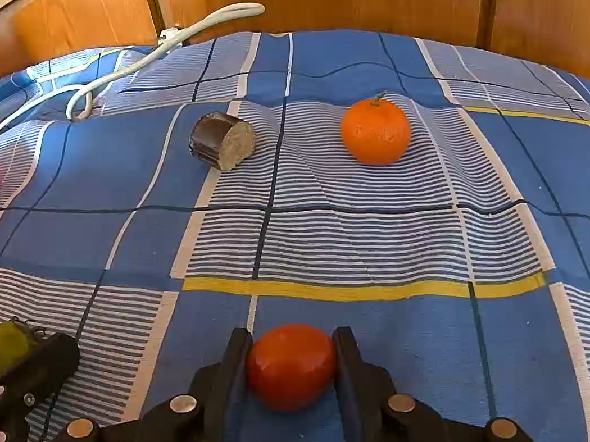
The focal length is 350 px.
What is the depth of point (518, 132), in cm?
19.9
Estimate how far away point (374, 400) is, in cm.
8.0
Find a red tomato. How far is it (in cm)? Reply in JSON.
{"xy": [290, 364], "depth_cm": 9.8}
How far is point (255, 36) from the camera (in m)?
0.315
